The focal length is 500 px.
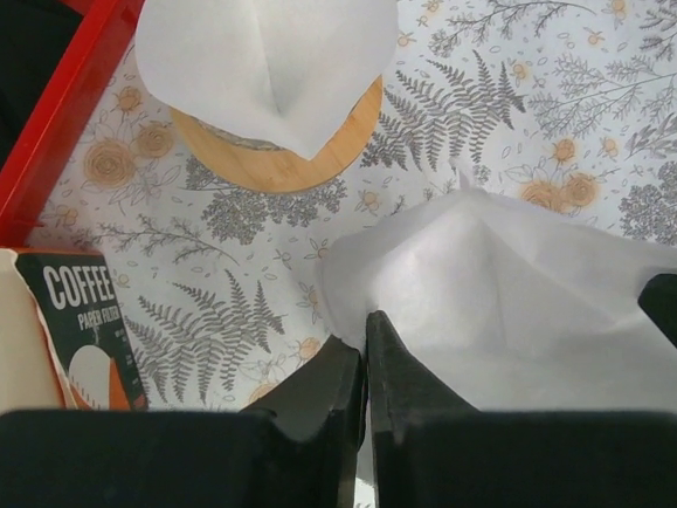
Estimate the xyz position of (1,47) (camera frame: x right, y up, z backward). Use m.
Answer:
(-0.225, 0.138, -0.351)

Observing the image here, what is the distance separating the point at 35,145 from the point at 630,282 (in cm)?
35.3

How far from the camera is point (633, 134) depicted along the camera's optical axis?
17.45 inches

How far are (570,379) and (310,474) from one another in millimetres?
128

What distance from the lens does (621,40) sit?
0.443m

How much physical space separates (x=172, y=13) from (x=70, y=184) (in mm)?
261

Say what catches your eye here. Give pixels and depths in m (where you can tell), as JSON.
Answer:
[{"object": "smooth pale wooden stand", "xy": [278, 169], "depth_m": 0.280}, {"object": "tray", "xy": [69, 116]}, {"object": "tabletop", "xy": [635, 109], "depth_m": 0.443}, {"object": "coffee filter", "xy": [530, 286], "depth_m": 0.144}]

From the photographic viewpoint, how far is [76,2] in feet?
1.351

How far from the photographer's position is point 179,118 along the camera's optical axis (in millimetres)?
279

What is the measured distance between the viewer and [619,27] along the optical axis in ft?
1.454

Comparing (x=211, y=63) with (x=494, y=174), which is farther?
(x=494, y=174)

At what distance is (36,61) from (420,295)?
13.83 inches

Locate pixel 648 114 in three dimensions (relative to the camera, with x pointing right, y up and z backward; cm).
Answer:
(28.8, 13.0, -44.4)

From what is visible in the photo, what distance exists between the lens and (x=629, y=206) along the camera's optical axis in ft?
1.450

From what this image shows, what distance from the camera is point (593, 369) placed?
14.7 centimetres

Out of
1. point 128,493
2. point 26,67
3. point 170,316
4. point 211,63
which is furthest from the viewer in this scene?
point 170,316

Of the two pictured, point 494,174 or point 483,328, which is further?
point 494,174

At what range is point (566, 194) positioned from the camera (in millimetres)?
439
